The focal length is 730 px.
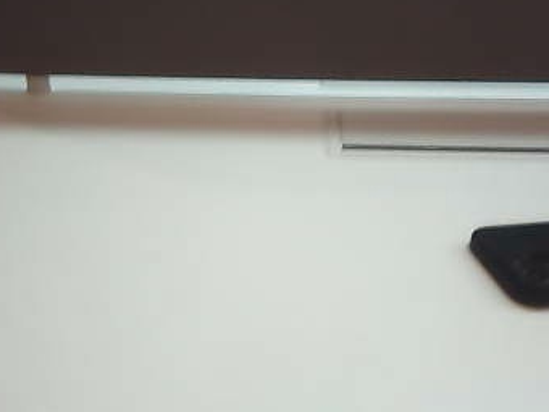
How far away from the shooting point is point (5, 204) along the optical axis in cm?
54.0

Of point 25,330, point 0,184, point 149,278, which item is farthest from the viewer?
point 0,184

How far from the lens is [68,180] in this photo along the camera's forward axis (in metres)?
0.579

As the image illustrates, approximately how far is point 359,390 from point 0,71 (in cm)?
55.4

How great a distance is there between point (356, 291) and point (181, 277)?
0.109 metres

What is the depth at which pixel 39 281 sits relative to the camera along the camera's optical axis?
44.8 centimetres

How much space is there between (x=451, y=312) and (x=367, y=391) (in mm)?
89

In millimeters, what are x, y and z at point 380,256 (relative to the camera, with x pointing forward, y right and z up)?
(483, 69, -33)

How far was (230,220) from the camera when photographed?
52.4 centimetres

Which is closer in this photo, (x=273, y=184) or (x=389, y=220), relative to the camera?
(x=389, y=220)

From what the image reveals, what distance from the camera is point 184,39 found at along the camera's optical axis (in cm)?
72.4

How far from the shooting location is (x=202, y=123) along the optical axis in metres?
0.693

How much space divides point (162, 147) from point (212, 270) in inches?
8.17

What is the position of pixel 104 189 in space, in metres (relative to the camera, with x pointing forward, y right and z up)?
(0.565, -0.132, 0.013)

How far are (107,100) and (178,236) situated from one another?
29.7cm

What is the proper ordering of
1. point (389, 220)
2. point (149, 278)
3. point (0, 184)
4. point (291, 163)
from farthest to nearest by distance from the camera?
point (291, 163), point (0, 184), point (389, 220), point (149, 278)

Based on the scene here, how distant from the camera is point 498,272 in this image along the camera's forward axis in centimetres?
45.2

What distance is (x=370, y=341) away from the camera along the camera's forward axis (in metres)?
0.400

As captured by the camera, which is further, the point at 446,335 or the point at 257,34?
the point at 257,34

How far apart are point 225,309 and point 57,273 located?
11.4 centimetres

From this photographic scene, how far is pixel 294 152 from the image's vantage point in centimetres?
63.5

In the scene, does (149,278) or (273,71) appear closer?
(149,278)

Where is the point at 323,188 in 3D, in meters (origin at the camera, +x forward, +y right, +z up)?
(0.573, 0.038, 0.014)
